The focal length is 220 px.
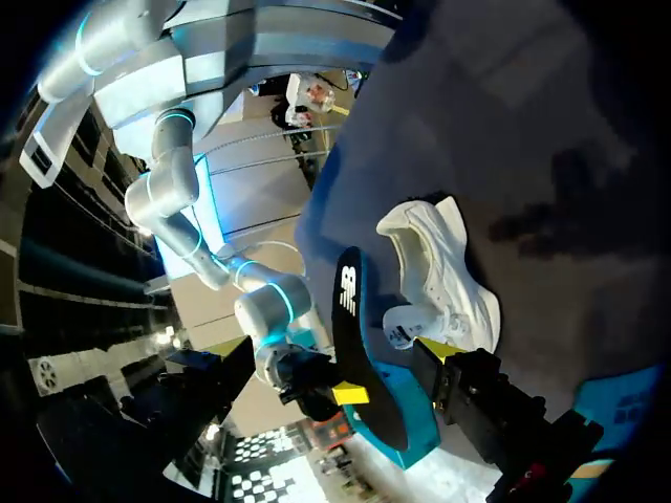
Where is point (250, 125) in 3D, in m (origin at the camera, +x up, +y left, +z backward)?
(1.688, 1.069, -2.338)

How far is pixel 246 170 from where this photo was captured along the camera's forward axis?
7.400 ft

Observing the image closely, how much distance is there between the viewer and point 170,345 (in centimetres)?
478.6

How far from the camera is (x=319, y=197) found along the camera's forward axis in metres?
0.75

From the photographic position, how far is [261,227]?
223.3cm

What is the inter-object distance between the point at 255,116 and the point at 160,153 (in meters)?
2.68

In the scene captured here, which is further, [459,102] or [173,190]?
[173,190]

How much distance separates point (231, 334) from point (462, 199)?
2.29 m

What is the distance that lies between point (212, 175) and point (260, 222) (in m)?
0.80

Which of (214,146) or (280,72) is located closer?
(280,72)

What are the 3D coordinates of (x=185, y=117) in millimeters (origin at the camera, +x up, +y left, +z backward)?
(373, 398, -406)

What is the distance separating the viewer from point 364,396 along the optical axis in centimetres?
20.7

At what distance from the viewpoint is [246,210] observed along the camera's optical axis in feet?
7.24

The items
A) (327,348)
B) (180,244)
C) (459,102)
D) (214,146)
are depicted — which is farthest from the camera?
(214,146)

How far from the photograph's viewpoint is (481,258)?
27.9 centimetres

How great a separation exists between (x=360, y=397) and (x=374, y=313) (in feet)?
1.38

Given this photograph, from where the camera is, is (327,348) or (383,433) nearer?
(383,433)

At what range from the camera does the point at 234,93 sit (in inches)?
18.82

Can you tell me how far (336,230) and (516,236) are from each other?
54.1cm

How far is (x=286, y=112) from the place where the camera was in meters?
2.13

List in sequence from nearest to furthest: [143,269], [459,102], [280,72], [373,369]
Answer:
[373,369]
[459,102]
[280,72]
[143,269]

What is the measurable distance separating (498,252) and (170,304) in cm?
697.4

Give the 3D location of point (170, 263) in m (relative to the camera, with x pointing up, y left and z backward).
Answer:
(-0.062, 1.503, -1.643)
